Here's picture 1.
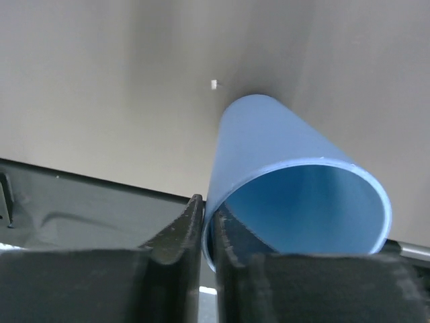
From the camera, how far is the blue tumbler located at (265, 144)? 0.116 m.
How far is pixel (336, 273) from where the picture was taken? 0.032 m.
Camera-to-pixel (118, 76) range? 0.225 m.
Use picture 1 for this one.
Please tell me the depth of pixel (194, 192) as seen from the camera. 0.272 m.
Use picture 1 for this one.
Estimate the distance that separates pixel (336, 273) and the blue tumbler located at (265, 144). 0.087 m.
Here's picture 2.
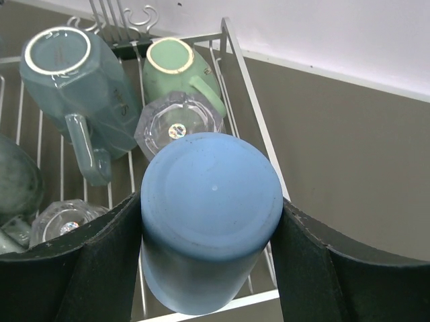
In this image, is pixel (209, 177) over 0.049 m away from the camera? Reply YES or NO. YES.
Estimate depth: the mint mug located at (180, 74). 0.248 m.
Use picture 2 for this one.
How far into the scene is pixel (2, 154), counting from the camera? 0.206 m.
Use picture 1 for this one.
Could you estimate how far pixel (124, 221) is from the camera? 0.296 m.
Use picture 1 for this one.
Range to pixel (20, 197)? 0.295 m.
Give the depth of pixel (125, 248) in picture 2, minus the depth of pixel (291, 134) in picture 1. -0.022 m.
